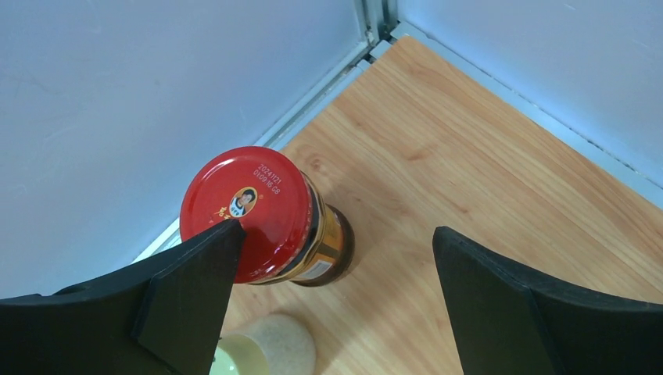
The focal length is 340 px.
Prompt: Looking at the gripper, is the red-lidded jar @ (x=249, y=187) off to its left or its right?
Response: That's left.

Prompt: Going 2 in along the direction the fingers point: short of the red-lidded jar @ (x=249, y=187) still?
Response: no

